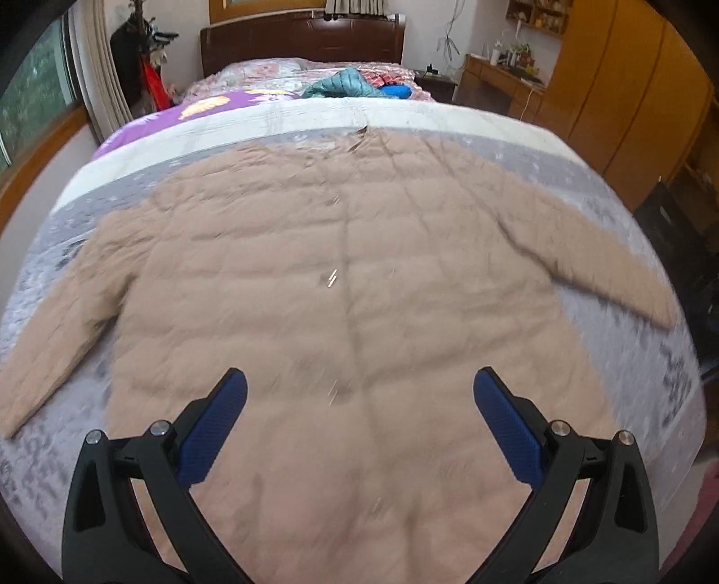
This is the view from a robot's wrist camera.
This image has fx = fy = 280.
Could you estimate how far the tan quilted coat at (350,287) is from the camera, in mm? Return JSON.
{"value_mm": 259}

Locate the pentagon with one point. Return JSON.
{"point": null}

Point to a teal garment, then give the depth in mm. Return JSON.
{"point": [346, 82], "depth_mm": 1050}

